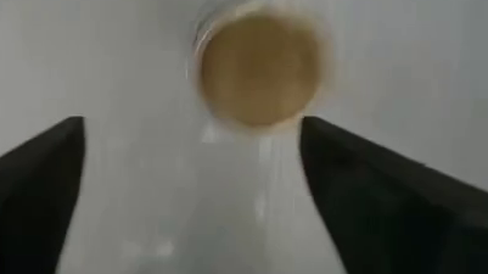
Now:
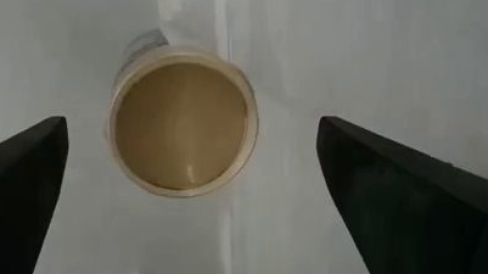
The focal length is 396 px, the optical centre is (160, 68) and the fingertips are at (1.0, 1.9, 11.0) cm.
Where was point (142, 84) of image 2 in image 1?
[226, 31]
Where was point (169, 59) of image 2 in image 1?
[252, 12]
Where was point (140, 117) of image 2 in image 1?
[220, 63]
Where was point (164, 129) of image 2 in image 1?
[240, 73]
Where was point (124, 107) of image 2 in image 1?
[208, 51]
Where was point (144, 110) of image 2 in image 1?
[224, 54]
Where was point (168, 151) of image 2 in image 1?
[240, 94]
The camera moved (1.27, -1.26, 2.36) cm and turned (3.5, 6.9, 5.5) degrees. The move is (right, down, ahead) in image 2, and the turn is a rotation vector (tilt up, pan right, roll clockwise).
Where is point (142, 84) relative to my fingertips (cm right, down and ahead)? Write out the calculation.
Match in image 1: (226, 31)
Lens distortion: small
Without the rotation = (226, 31) rotated by (-3.5, -6.9, -5.5) degrees = (175, 52)
Parallax in x = 175 − 142 = 33 px
Pixels from centre = 175 − 160 = 15 px
Depth = (focal length × move right − pixels from centre × move ahead) / parallax = (396 × 1.27 − 15 × 2.36) / 33 = (502.92 − 35.4) / 33 = 467.52 / 33 = 14.2 cm
Right of the camera = (x − centre x) × depth / focal length = (142 − 160) × 14.2 / 396 = -0.6 cm
Down from the camera = (y − centre y) × depth / focal length = (84 − 68) × 14.2 / 396 = 0.6 cm
From the fingertips = (right, down, depth) − fingertips = (-0.6, 0.6, 14.2) − (1.0, 1.9, 11.0) = (-1.6, -1.3, 3.2) cm
If I closed now, would that point be between the fingertips? no
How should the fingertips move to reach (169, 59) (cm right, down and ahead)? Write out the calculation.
Match in image 1: (252, 12)
Lens distortion: small
Without the rotation = (252, 12) rotated by (-3.5, -6.9, -5.5) degrees = (198, 31)
Parallax in x = 198 − 169 = 29 px
Pixels from centre = 198 − 160 = 38 px
Depth = (focal length × move right − pixels from centre × move ahead) / parallax = (396 × 1.27 − 38 × 2.36) / 29 = (502.92 − 89.68) / 29 = 413.24 / 29 = 14.2 cm
Right of the camera = (x − centre x) × depth / focal length = (169 − 160) × 14.2 / 396 = 0.3 cm
Down from the camera = (y − centre y) × depth / focal length = (59 − 68) × 14.2 / 396 = -0.3 cm
From the fingertips = (right, down, depth) − fingertips = (0.3, -0.3, 14.2) − (1.0, 1.9, 11.0) = (-0.7, -2.2, 3.2) cm
If I closed now, would that point be between the fingertips? no
